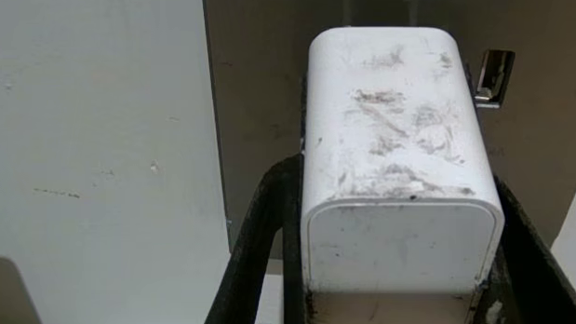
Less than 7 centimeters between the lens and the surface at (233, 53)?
no
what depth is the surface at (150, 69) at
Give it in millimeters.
That's 145 millimeters.
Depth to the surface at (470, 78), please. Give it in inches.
I'd say 4.9 inches.
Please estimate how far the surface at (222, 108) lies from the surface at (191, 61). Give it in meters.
~0.014 meters
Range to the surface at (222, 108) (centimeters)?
Estimated at 13.7 centimeters.
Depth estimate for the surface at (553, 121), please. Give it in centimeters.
About 13.0 centimeters from the camera.
